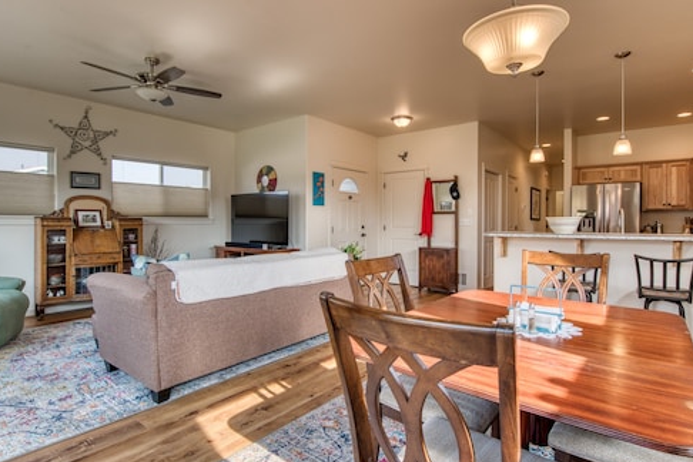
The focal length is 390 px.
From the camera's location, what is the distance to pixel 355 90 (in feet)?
15.4

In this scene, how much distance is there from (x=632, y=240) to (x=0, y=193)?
6759mm

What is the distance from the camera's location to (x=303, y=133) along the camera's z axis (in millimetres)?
5842

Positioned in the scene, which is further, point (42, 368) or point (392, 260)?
point (42, 368)

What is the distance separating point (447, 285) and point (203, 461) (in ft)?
15.7

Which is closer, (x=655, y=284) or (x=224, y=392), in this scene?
(x=224, y=392)

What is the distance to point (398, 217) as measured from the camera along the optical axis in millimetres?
7035

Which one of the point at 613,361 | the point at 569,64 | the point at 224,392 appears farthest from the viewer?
the point at 569,64

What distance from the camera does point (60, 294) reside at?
4.74 m

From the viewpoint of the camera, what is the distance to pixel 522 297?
1944 millimetres

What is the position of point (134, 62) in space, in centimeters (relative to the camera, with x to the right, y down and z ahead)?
(-213, -169, 389)

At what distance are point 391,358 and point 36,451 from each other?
2.17 m

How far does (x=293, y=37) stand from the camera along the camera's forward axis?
11.2 feet

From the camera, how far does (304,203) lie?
19.2ft

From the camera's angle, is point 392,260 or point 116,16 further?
point 116,16

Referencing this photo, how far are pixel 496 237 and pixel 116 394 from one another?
3.61 m

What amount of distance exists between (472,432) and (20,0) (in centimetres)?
397

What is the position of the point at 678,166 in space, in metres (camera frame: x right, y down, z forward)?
(5.17, -1.01, 6.06)

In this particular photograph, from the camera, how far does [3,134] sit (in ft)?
14.9

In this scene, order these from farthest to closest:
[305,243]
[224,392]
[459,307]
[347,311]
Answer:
[305,243] > [224,392] > [459,307] > [347,311]

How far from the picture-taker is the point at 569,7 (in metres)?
2.90

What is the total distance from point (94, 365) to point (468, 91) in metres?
4.76

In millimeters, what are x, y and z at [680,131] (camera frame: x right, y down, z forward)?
(5329, -1576, 6201)
